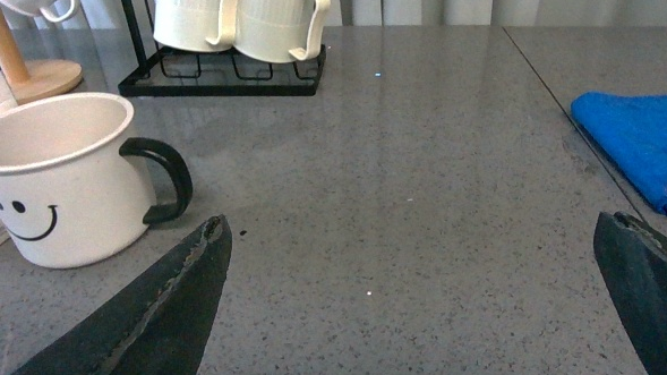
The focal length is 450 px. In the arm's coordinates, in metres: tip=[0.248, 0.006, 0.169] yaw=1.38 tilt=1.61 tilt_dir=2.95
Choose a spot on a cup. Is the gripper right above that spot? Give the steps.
Cup: pixel (71, 175)
Going straight down, the gripper lands: below the picture
Offset right in the picture ≈ -0.179 m
Offset up in the picture ≈ 0.135 m
Picture right, in the arm's axes = (cos(yaw), sin(yaw)) = (cos(1.38), sin(1.38)) = (0.190, 0.982)
Picture up, in the arm's axes = (-sin(yaw), cos(yaw)) = (-0.982, 0.190)
Move = offset right × picture right + offset up × picture up = -0.179 × (0.190, 0.982) + 0.135 × (-0.982, 0.190) = (-0.167, -0.150) m
Target = tip + move = (0.248, 0.006) + (-0.167, -0.150) = (0.081, -0.144) m
Distance to move = √((-0.167)² + (-0.150)²) = 0.224 m
Lined up (within 0.02 m)? 0.224 ≥ 0.02, so no
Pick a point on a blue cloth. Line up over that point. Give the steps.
Blue cloth: pixel (663, 145)
Going straight down, the gripper lands: below the picture
Offset right in the picture ≈ 0.238 m
Offset up in the picture ≈ 0.247 m
Picture right, in the arm's axes = (cos(yaw), sin(yaw)) = (cos(1.38), sin(1.38)) = (0.190, 0.982)
Picture up, in the arm's axes = (-sin(yaw), cos(yaw)) = (-0.982, 0.190)
Move = offset right × picture right + offset up × picture up = 0.238 × (0.190, 0.982) + 0.247 × (-0.982, 0.190) = (-0.197, 0.281) m
Target = tip + move = (0.248, 0.006) + (-0.197, 0.281) = (0.051, 0.287) m
Distance to move = √((-0.197)² + 0.281²) = 0.343 m
Lined up already (within 0.02 m)? 0.343 ≥ 0.02, so no
